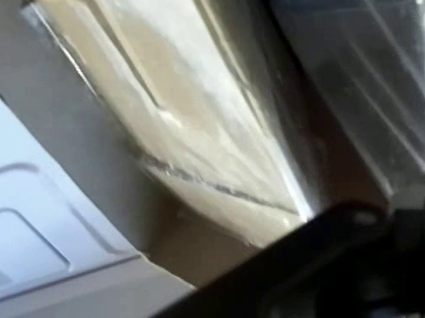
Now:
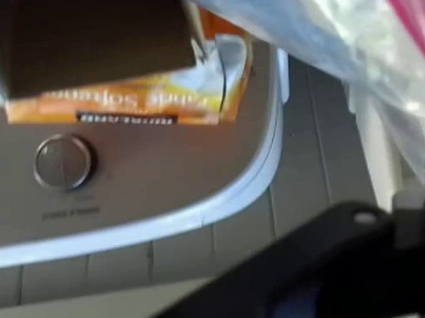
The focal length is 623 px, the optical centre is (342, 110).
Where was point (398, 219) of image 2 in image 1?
on the gripper
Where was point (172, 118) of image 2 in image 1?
out of view
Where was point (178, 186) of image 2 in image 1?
out of view
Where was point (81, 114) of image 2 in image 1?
hidden
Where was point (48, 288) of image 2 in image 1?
out of view
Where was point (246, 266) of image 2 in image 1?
on the gripper
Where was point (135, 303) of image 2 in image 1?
out of view
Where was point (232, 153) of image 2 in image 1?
out of view
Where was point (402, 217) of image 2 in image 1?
on the gripper
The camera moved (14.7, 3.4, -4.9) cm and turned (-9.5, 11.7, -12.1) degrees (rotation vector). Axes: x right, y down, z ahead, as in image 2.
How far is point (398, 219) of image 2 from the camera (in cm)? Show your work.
Match in image 1: it moves with the camera, so can't triangulate
Depth by eye: about 12.9 cm
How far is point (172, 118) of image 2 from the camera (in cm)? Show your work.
Match in image 1: out of view, so can't triangulate
Depth by eye: about 50.0 cm
